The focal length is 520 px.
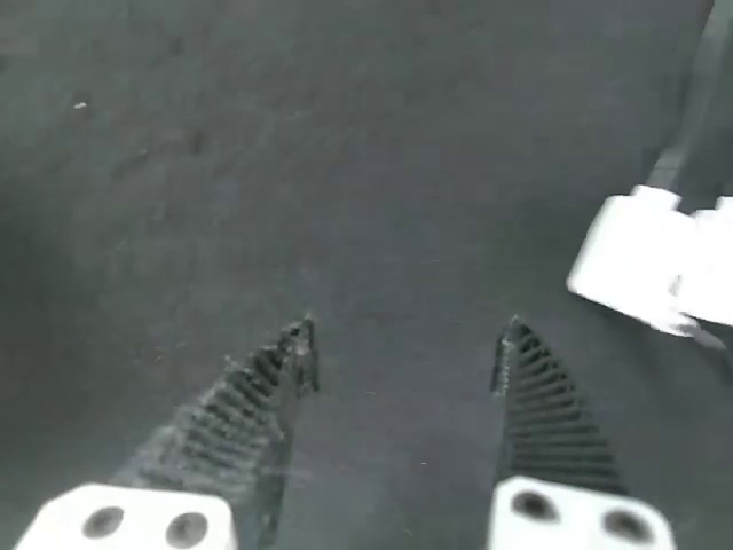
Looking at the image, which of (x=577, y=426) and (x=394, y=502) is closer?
(x=577, y=426)

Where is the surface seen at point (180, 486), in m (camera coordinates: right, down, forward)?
(-0.027, 0.034, 0.080)

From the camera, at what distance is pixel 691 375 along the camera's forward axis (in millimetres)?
254

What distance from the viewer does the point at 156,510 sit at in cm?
7.3

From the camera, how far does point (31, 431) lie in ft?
0.791

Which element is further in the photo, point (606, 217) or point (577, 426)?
point (606, 217)

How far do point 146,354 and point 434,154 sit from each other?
160 millimetres

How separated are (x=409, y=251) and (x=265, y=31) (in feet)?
0.375

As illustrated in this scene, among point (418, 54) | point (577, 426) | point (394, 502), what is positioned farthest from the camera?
point (394, 502)

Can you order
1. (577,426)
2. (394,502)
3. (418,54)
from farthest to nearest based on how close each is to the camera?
1. (394,502)
2. (418,54)
3. (577,426)

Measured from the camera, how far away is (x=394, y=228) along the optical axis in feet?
0.780

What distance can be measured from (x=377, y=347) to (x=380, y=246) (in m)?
0.047

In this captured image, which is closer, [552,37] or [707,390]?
[552,37]

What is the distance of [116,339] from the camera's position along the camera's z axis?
0.780 feet

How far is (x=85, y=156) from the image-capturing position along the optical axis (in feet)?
0.745

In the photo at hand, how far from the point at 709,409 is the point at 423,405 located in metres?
0.142

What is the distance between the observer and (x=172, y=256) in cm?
23.4

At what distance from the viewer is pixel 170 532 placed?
7.1cm

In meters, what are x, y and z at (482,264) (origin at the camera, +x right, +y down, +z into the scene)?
(0.057, -0.002, 0.242)

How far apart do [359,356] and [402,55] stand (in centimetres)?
13.7

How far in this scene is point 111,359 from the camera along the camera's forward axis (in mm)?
239

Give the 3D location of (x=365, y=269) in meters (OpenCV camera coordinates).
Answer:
(0.003, 0.001, 0.239)
